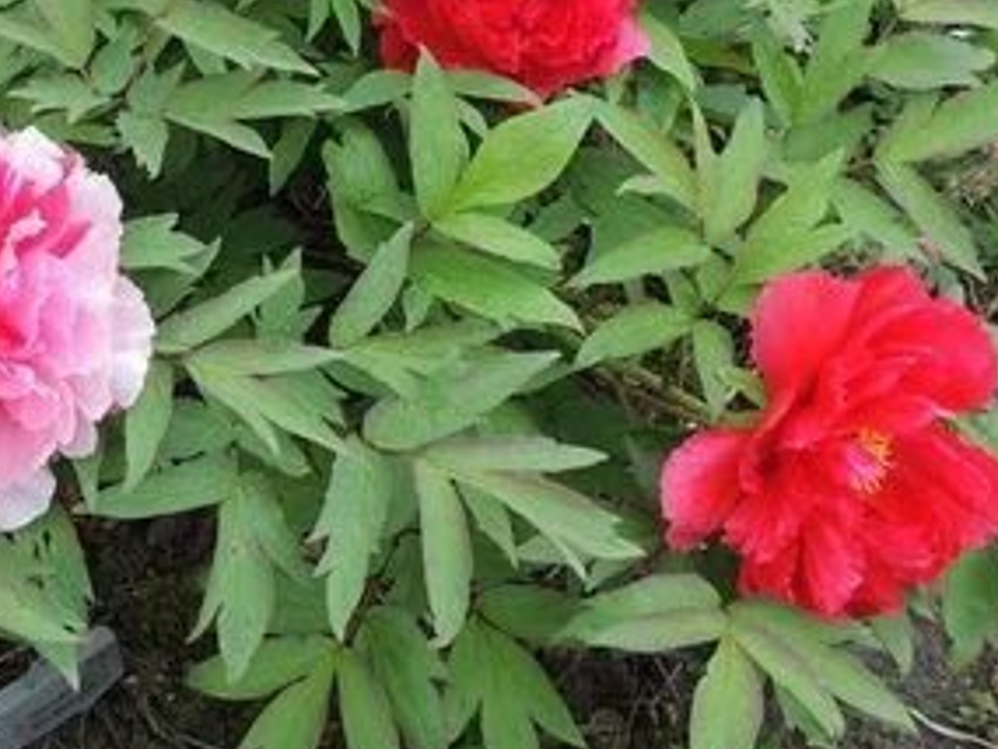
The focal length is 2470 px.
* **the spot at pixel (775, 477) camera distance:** 109.2 cm.
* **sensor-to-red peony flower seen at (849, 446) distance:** 106.3 cm.
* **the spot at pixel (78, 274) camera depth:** 97.5 cm.
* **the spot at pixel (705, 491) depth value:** 110.3 cm.
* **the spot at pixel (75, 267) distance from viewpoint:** 97.5 cm.
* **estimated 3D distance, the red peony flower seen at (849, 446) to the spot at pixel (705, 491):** 7.2 cm.
